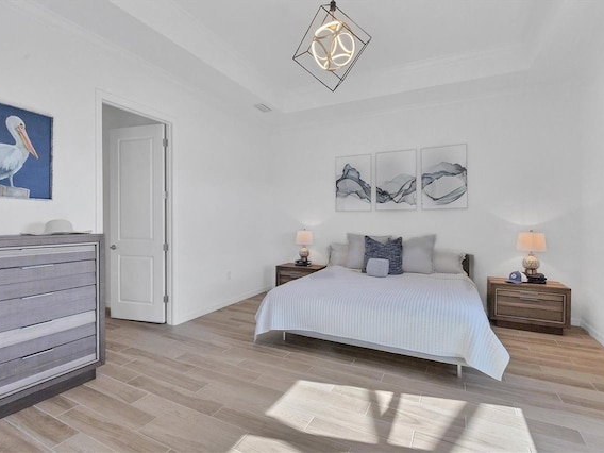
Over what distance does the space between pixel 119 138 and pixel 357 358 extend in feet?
11.8

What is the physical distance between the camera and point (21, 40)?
235cm

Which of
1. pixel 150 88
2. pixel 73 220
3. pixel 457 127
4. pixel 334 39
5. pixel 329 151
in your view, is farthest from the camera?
pixel 329 151

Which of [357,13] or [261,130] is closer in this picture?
[357,13]

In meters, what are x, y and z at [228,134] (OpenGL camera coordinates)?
(-1.04, 1.30, -4.48)

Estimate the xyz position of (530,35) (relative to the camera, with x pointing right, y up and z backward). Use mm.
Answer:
(2265, 1895, -3106)

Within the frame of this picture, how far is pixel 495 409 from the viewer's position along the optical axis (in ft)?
6.40

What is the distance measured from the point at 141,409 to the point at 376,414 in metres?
1.47

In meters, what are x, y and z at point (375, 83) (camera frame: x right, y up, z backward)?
(0.95, 1.84, -4.06)

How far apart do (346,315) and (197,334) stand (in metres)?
1.65

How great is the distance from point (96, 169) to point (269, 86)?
2474 millimetres

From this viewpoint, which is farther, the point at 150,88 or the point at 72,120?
the point at 150,88

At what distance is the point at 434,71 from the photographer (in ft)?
12.2

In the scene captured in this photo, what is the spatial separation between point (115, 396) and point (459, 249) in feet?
13.1

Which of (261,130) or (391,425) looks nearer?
(391,425)

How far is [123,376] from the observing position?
2428 millimetres

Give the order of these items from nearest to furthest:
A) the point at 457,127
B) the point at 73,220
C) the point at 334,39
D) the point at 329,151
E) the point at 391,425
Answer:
the point at 391,425, the point at 334,39, the point at 73,220, the point at 457,127, the point at 329,151

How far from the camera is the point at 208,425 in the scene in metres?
1.85

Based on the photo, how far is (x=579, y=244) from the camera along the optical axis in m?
3.58

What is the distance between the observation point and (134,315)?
378 centimetres

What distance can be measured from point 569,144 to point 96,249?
4.94 meters

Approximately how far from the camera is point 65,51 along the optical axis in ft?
8.57

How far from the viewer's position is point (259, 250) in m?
5.27
